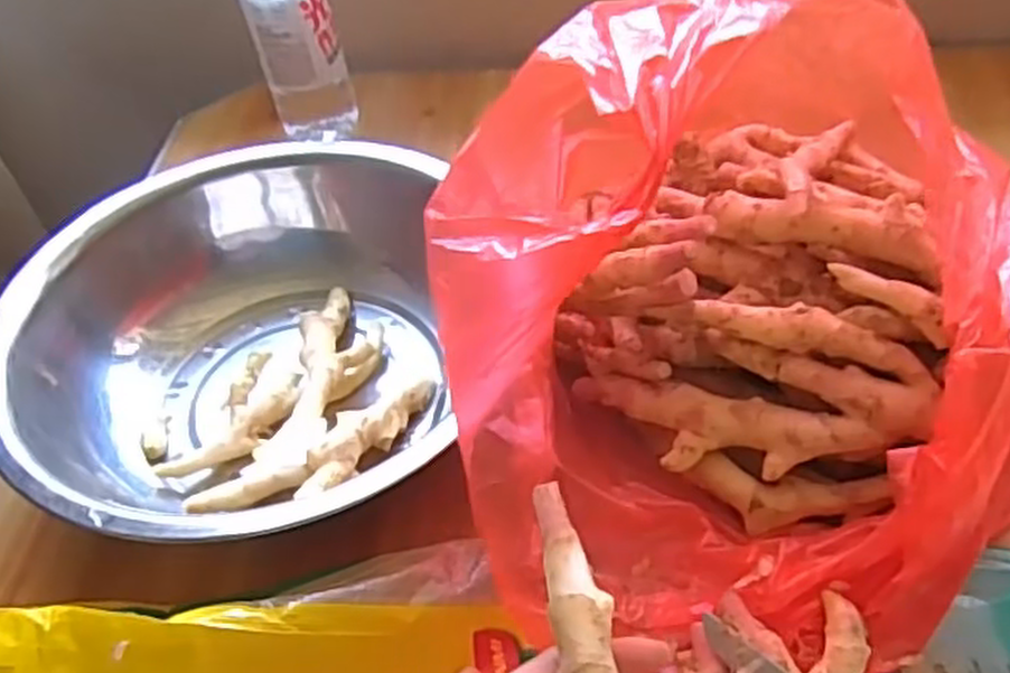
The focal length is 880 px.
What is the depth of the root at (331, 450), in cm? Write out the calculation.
Edges: (219, 496), (423, 375)
Physical size: about 13.8 cm
Size in pixels = sqrt((423 - 219)^2 + (496 - 375)^2) = 237 px
Distance from the camera = focal length * physical size / size in pixels = 880 * 13.8 / 237 = 51.2 cm
